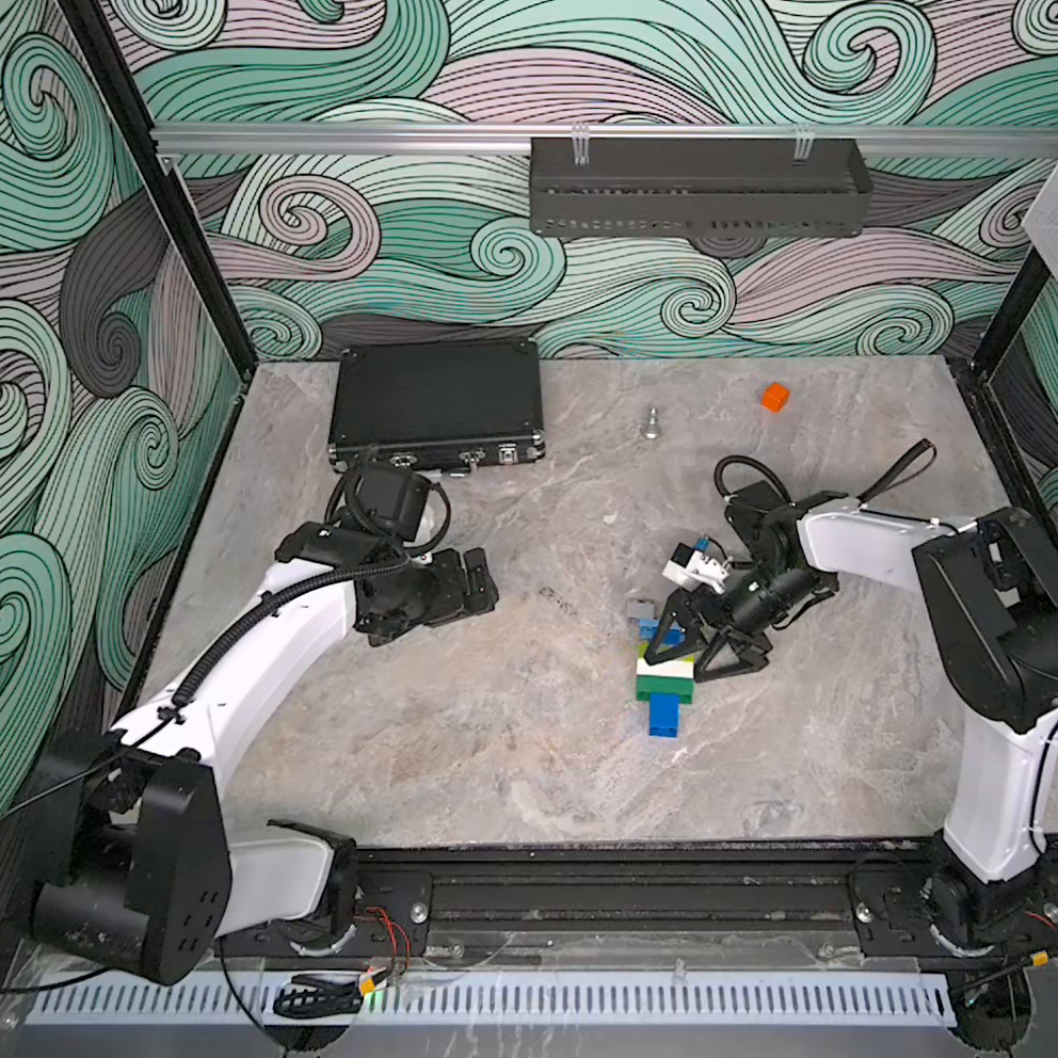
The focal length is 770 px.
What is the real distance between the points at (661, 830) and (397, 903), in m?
0.27
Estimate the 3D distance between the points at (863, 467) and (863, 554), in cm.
49.1
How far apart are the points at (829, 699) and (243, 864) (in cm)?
63.3
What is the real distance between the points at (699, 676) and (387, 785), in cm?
36.3
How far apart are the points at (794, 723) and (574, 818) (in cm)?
26.6
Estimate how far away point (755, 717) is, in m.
0.88
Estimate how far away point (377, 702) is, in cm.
88.8
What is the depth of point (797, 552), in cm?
74.2
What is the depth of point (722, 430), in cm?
115.4
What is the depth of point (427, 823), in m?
0.81
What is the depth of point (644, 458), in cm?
112.2
